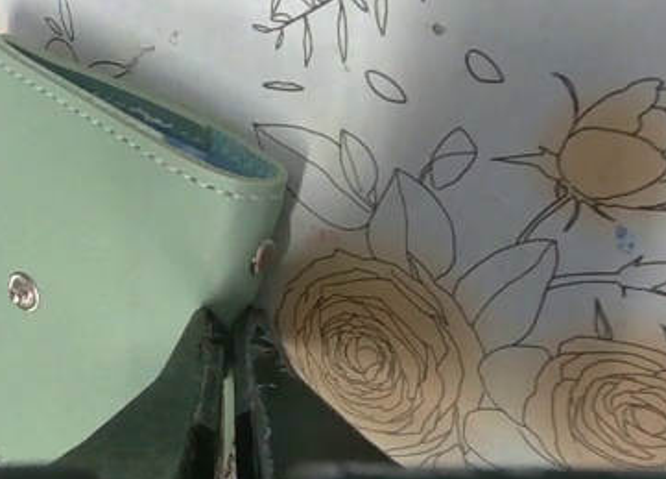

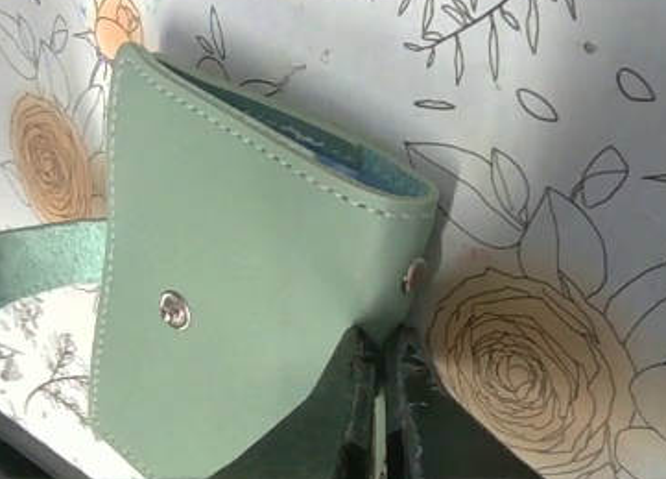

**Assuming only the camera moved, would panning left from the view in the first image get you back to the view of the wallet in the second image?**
yes

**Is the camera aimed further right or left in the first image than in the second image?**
right

